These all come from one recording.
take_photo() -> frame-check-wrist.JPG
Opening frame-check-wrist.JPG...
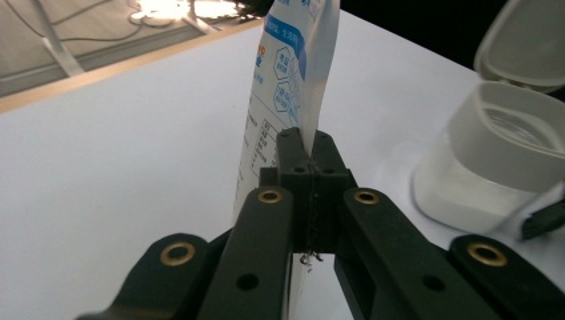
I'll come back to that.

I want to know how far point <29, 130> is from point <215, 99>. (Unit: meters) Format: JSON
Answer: {"answer_m": 0.176}
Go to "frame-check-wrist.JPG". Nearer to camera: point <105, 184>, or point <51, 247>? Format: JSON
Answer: {"answer": "point <51, 247>"}
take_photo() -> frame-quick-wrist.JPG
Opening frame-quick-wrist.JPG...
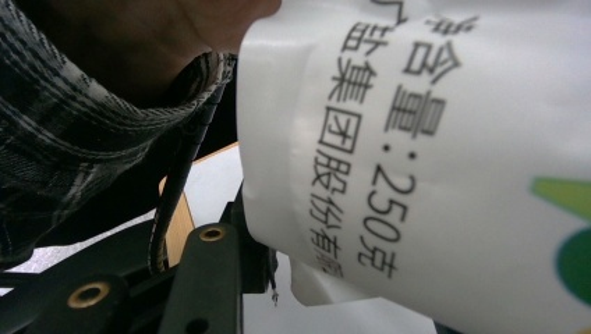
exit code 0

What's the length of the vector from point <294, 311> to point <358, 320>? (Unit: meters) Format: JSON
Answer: {"answer_m": 0.041}
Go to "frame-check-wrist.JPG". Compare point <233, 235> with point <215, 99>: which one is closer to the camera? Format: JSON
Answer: {"answer": "point <233, 235>"}
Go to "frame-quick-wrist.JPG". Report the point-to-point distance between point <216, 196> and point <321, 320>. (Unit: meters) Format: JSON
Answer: {"answer_m": 0.175}
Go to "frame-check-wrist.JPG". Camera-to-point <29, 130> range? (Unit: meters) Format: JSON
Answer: {"answer_m": 0.268}
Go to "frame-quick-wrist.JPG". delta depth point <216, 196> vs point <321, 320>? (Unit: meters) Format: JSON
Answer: {"answer_m": 0.131}
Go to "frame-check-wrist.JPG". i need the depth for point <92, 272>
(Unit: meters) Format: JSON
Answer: {"answer_m": 0.194}
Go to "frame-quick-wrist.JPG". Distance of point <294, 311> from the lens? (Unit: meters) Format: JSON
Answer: {"answer_m": 0.194}
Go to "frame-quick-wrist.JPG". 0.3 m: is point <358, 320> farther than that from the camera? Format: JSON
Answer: {"answer": false}
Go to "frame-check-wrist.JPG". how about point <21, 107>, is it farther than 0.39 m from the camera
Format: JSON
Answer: {"answer": false}
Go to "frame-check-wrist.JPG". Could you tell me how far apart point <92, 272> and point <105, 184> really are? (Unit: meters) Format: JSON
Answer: {"answer_m": 0.074}
